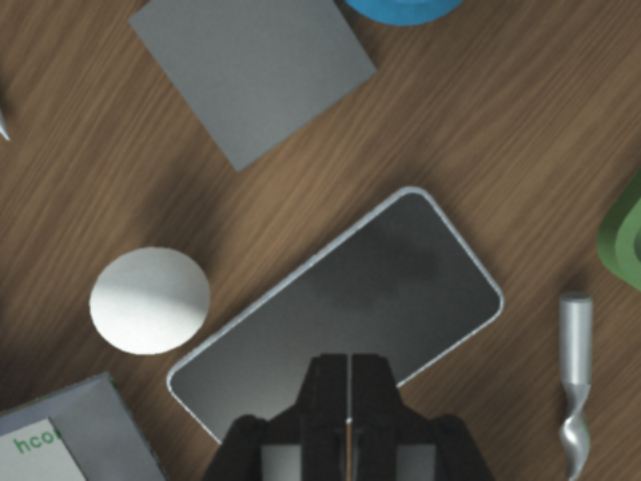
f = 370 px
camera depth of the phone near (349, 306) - 6.1 inches
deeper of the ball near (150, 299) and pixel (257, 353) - Pixel (257, 353)
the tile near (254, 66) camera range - 5.7 inches
